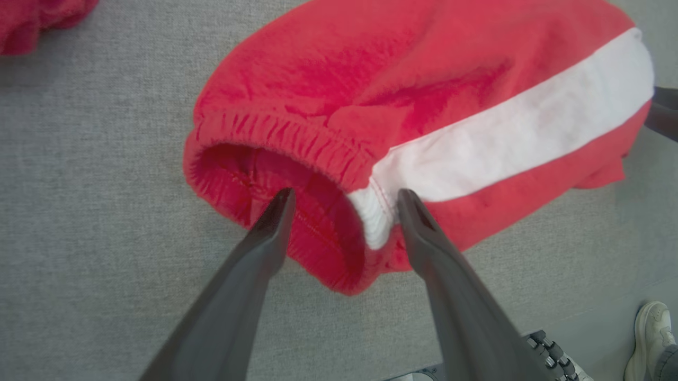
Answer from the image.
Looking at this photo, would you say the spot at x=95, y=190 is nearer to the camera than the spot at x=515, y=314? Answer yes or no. yes
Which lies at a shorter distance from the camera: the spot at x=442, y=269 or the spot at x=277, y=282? the spot at x=442, y=269
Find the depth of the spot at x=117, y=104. about 0.111 m
